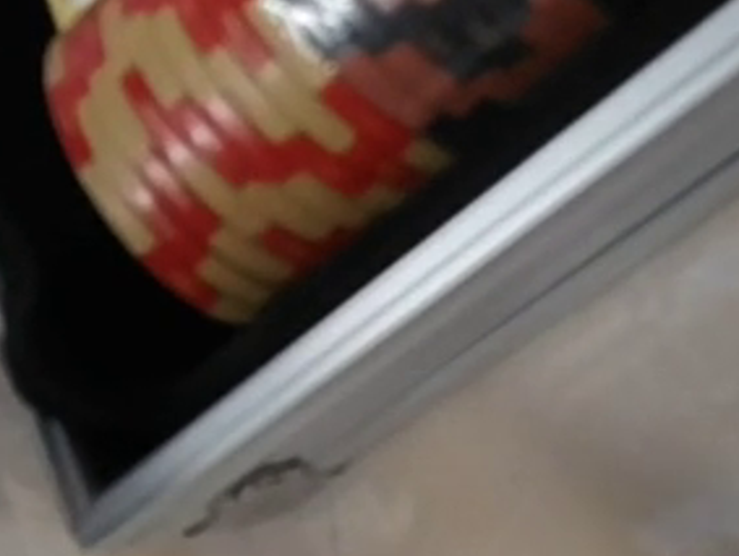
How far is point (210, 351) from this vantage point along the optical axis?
0.149 metres

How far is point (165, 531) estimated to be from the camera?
0.154 meters

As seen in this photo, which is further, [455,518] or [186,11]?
[455,518]

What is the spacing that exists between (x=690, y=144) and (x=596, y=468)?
0.046m

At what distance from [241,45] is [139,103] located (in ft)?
0.044

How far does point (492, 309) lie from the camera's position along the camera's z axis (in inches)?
5.09

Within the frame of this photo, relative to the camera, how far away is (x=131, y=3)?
127 millimetres

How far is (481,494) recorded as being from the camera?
0.153 m

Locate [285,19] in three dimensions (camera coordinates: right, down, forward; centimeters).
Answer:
(-0.7, -2.3, 11.5)

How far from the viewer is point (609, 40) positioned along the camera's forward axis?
112mm

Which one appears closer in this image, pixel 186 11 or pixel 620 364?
pixel 186 11

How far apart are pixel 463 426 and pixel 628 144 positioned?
0.058 meters

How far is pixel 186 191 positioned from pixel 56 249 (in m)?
0.035

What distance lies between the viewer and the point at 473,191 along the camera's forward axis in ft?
0.389

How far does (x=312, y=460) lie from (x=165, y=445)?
0.019 m

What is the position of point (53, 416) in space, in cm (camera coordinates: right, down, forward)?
(-3.6, 1.6, 14.9)

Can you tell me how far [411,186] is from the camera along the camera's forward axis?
0.415 ft

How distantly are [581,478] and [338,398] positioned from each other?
1.20 inches

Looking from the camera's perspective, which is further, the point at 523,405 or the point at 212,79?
the point at 523,405

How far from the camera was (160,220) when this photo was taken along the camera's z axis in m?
0.130

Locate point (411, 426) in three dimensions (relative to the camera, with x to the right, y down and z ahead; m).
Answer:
(0.005, 0.018, 0.159)
